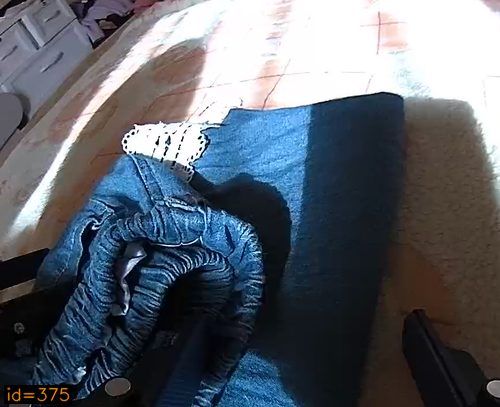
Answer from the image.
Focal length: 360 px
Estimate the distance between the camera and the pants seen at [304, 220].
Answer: Roughly 5.9 inches.
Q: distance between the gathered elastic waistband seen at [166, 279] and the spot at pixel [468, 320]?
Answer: Best guess: 4.2 inches.
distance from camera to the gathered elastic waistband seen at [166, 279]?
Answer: It's about 4.7 inches away.
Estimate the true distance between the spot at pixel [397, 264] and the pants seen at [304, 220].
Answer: Estimated: 1.7 inches.
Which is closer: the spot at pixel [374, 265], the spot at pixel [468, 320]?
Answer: Should be the spot at pixel [468, 320].
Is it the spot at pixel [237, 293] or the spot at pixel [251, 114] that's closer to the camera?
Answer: The spot at pixel [237, 293] is closer.
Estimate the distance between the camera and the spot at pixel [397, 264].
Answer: 5.1 inches, roughly.
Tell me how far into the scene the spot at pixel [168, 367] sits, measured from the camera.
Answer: About 3.3 inches.
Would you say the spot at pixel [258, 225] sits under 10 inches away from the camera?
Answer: yes
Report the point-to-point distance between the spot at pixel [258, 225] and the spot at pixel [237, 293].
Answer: Around 1.7 inches.
